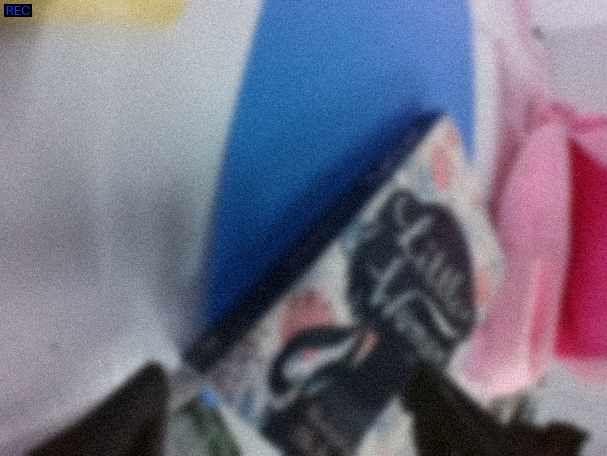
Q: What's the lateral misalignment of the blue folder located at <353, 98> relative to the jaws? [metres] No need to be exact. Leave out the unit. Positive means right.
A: +0.03
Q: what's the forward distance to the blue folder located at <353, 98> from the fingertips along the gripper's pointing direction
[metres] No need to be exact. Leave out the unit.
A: 0.11
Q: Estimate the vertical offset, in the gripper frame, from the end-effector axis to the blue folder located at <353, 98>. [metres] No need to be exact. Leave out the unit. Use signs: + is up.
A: +0.06
